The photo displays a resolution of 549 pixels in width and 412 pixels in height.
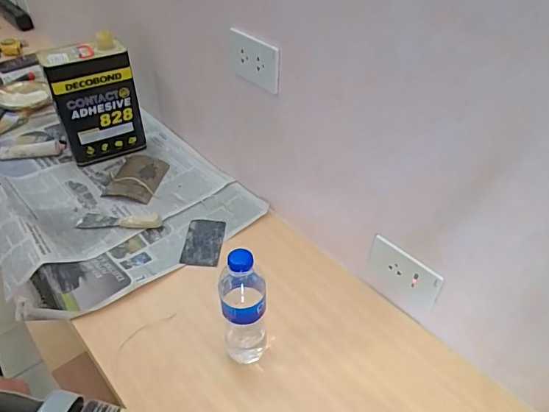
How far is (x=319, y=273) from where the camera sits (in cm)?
76.5

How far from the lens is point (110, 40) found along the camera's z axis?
86.7 centimetres

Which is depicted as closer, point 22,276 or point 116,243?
point 22,276

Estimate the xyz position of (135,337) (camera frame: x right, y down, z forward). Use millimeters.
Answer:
(-215, 204, 661)

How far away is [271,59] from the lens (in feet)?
2.18

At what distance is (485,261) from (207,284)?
1.396ft

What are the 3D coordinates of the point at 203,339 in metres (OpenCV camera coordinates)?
(-0.111, 0.208, 0.664)

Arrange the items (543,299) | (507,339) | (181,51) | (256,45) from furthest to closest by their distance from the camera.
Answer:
(181,51)
(256,45)
(507,339)
(543,299)

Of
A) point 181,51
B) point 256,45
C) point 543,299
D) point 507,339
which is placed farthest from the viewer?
point 181,51

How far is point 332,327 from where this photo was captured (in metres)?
0.69

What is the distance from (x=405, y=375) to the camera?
0.62 metres

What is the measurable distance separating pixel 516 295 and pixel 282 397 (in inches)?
13.37

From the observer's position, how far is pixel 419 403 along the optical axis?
0.59 metres

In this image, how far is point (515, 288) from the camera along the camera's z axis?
0.54 metres

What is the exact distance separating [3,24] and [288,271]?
1.57 m

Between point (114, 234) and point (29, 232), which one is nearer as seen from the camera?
point (29, 232)

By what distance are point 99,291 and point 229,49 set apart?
47.4cm

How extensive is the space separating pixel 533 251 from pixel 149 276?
572 millimetres

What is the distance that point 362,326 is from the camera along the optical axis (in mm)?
688

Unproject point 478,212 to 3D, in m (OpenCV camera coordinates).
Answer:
(0.249, 0.009, 0.520)

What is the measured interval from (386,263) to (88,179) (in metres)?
0.65

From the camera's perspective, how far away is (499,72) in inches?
16.84

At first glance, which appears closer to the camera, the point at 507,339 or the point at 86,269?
the point at 507,339
